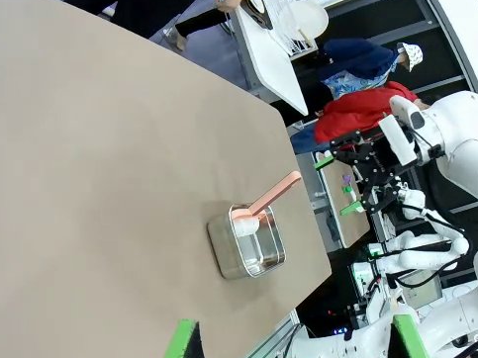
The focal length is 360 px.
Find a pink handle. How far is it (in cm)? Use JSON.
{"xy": [293, 178], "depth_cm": 61.9}
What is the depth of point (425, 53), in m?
3.923
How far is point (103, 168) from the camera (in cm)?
40.8
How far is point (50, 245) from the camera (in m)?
0.310
